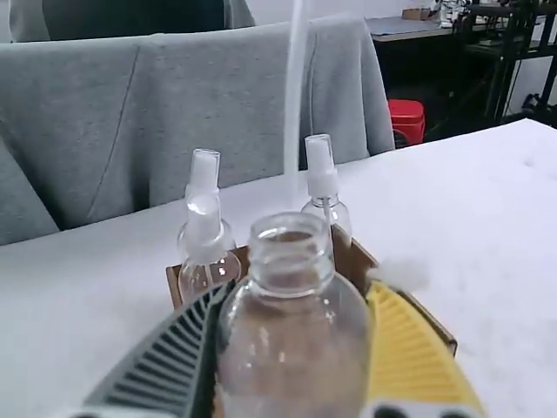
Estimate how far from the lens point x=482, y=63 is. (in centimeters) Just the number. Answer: 134.5
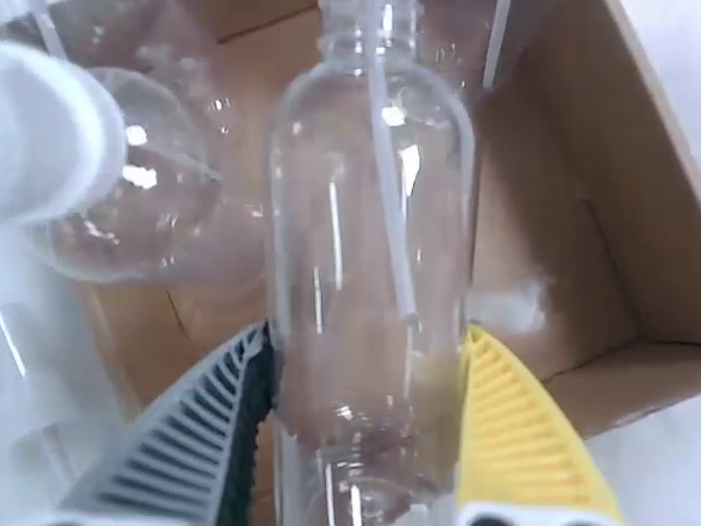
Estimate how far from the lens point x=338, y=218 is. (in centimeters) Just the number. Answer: 10.0
